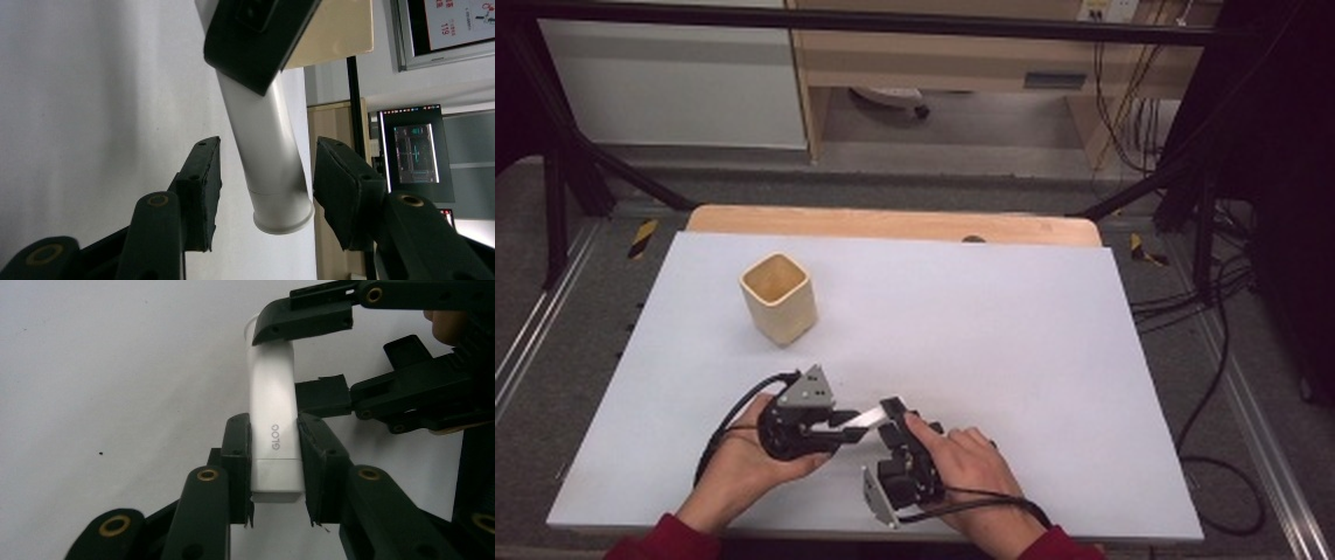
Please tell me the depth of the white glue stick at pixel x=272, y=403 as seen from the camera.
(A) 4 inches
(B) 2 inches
A
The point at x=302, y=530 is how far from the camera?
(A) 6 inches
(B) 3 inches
A
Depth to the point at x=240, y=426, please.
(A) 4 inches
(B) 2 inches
A
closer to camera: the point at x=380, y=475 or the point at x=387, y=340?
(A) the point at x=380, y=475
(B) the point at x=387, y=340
A
